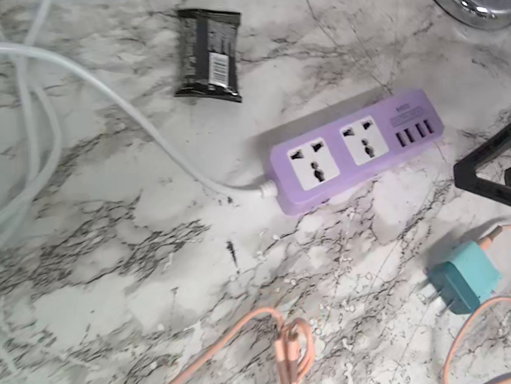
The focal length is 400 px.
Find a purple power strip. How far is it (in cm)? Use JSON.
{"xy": [341, 154], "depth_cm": 31.6}
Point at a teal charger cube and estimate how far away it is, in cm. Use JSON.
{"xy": [467, 278], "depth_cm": 31.8}
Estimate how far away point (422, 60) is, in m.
0.399
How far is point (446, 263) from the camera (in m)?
0.325
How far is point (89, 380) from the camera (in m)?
0.261
